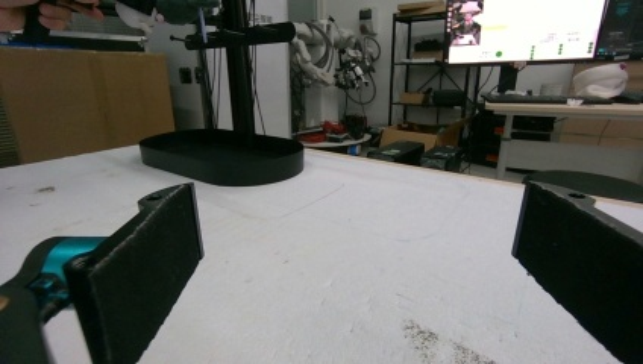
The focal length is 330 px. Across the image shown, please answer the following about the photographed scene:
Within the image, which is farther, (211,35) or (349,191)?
(211,35)

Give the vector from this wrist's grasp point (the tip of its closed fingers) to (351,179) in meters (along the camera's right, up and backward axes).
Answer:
(0.029, 0.009, -0.311)

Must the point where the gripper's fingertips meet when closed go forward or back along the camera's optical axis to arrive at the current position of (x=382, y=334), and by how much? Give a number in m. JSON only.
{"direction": "forward", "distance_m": 0.064}

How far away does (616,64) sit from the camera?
51.75 inches

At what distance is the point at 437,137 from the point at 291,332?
2.412 metres

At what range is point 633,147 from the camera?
4.809ft

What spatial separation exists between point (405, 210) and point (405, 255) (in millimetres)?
88

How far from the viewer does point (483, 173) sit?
97.94 inches

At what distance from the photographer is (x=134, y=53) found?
73.97 inches

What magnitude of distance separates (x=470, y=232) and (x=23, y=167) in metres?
0.635

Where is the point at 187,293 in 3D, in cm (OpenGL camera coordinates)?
(-8.6, -7.2, -21.1)

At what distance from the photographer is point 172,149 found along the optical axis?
0.584m

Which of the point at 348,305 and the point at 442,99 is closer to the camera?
the point at 348,305

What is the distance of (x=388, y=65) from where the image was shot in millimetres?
3221

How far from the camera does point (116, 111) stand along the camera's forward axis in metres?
1.879

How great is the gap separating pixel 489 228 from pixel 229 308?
226 mm

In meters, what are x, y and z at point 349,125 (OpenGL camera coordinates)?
(0.282, 0.564, -3.306)

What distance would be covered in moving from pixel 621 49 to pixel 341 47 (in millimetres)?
2198

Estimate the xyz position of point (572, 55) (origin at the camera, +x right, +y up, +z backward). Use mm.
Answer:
(1042, 523, -1357)

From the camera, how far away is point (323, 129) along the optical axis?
3112mm

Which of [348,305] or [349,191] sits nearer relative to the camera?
[348,305]

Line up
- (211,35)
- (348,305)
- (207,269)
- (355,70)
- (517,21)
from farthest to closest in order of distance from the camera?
(355,70), (517,21), (211,35), (207,269), (348,305)

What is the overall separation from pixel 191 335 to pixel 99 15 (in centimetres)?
45.4

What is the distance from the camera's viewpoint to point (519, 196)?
0.358 meters

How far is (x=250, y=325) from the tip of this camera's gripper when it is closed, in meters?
0.114

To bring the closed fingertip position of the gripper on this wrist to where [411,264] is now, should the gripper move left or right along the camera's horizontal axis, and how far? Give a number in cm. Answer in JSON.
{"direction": "right", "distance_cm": 5.6}

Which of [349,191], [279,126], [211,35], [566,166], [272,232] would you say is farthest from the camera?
[279,126]
